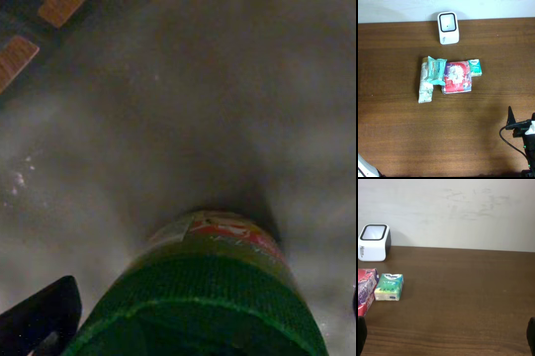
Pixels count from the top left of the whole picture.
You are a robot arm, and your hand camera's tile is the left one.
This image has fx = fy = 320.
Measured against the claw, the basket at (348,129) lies right.
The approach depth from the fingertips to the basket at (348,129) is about 6.4 cm.
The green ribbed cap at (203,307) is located 3.3 cm from the end effector's fingertips.
